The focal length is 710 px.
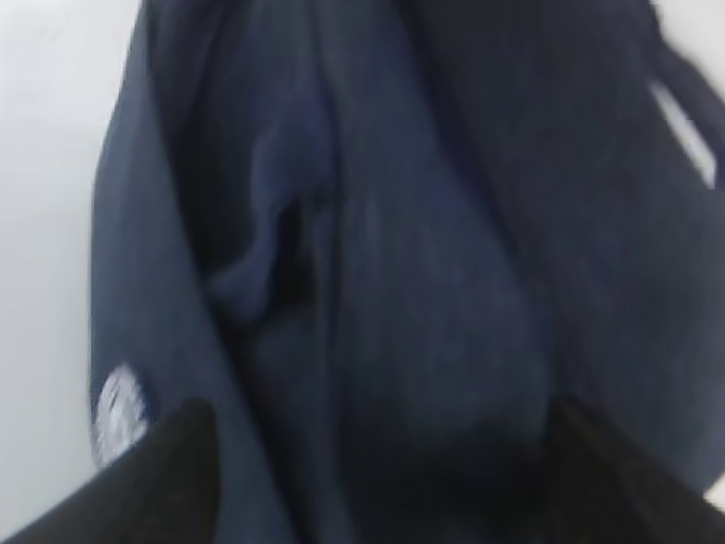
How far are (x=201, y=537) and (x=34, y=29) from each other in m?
0.367

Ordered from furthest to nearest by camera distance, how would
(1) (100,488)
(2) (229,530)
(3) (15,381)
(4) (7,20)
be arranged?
(4) (7,20), (3) (15,381), (2) (229,530), (1) (100,488)

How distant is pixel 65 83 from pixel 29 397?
17.7 cm

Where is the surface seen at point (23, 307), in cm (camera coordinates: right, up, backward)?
(-14.2, -1.5, -30.3)

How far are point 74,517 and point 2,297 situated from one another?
0.828 ft

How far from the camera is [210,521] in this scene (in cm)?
11.4

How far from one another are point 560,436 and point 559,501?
0.010 meters

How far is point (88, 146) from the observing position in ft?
1.161

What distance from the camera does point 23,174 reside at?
13.40 inches

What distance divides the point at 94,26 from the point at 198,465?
14.23 inches

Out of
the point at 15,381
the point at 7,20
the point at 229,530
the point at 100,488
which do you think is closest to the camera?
the point at 100,488

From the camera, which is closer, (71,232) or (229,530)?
(229,530)

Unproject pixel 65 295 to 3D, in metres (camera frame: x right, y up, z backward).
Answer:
(-0.127, -0.010, -0.308)

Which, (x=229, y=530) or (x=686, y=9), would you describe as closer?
(x=229, y=530)

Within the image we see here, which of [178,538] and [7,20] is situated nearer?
[178,538]

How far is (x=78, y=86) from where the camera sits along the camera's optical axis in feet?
1.231

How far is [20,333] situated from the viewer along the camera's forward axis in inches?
11.66

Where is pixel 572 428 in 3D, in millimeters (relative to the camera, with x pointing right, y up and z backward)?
(30, -22, -102)

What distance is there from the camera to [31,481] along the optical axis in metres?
0.267

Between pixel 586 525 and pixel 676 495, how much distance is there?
0.016 metres

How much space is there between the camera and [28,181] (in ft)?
1.109

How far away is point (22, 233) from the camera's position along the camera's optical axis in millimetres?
322

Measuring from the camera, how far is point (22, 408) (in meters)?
0.280
